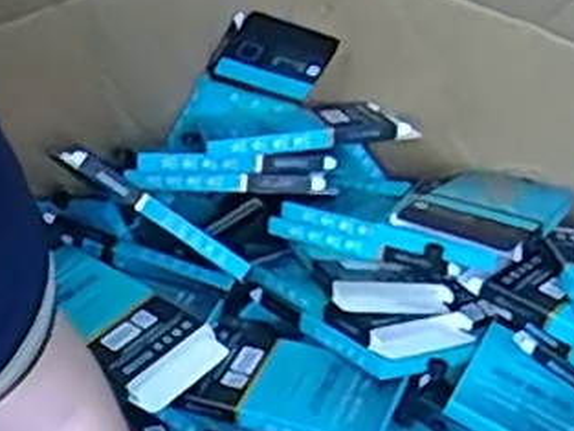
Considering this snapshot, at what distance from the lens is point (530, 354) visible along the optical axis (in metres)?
0.670

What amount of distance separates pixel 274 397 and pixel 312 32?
0.262m

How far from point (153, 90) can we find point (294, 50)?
0.108 m

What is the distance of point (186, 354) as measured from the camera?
0.660 meters

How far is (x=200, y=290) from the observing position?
2.299ft

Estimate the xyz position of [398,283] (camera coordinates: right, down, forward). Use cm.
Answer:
(7.2, 4.4, 68.6)

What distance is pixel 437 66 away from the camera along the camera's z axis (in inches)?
29.30

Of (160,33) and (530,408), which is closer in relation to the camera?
(530,408)

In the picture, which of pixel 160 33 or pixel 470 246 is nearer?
pixel 470 246

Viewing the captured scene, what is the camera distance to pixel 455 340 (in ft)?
2.221

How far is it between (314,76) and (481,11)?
0.427 ft

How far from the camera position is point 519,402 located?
0.638m

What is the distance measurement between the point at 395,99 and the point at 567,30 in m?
0.138

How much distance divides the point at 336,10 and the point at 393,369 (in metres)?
0.250

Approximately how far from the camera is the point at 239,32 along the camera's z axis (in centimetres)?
72.9

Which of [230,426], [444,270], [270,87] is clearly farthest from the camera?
[270,87]

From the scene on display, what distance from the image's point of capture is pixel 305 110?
2.531 feet

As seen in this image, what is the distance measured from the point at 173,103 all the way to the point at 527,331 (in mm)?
298

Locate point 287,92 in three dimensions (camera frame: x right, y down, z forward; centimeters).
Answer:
(-0.1, -9.0, 77.2)

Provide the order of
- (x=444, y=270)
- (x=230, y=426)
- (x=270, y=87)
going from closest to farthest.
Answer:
(x=230, y=426) → (x=444, y=270) → (x=270, y=87)

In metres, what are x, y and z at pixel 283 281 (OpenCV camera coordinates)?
(-0.003, 0.045, 0.713)

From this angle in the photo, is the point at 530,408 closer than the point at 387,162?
Yes

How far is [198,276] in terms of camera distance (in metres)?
0.718
